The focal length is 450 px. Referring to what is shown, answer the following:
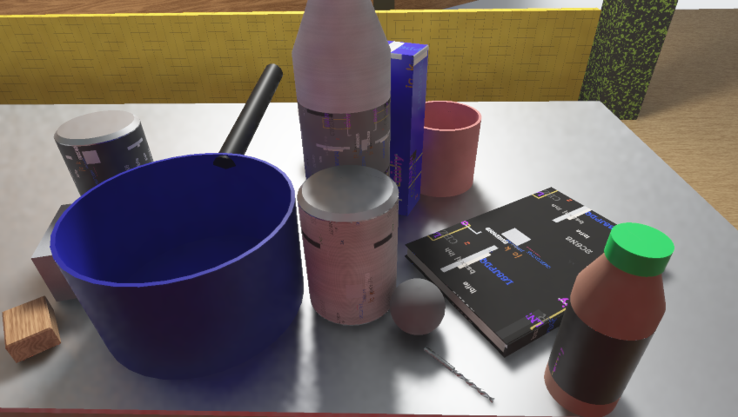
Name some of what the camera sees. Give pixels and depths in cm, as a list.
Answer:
- book (513, 264): 39.3 cm
- can (350, 242): 30.5 cm
- block (30, 328): 33.6 cm
- pot (186, 239): 43.9 cm

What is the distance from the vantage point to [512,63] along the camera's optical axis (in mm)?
812

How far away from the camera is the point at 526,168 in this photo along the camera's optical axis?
560 millimetres

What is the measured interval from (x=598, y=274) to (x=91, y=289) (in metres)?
0.299

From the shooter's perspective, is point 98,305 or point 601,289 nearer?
point 601,289

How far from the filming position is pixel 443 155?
479 millimetres

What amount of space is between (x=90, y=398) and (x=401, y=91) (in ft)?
1.113

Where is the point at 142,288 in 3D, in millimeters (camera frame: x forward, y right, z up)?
(265, -135, -48)

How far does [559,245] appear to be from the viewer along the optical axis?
413 mm

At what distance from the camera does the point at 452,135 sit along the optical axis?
0.465 m

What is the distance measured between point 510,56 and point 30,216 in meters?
0.757

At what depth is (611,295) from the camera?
0.242 metres

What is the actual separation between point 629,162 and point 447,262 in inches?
12.97

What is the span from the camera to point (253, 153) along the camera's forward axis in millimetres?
606

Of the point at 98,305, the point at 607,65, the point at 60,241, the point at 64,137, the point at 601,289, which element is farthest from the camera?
the point at 607,65

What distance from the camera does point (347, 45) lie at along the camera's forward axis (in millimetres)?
310

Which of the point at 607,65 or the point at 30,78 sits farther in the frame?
the point at 607,65

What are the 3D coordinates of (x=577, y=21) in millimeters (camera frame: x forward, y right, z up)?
(768, 358, 322)
